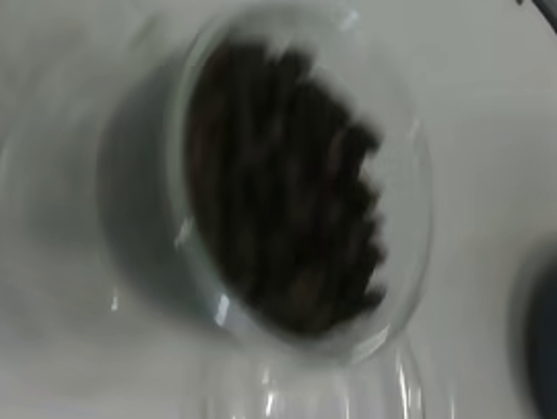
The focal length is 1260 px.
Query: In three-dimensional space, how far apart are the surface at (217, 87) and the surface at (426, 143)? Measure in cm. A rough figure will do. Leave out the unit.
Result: 17
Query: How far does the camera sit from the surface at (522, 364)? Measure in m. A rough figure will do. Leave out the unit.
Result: 0.47
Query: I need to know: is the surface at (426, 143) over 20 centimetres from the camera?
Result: yes
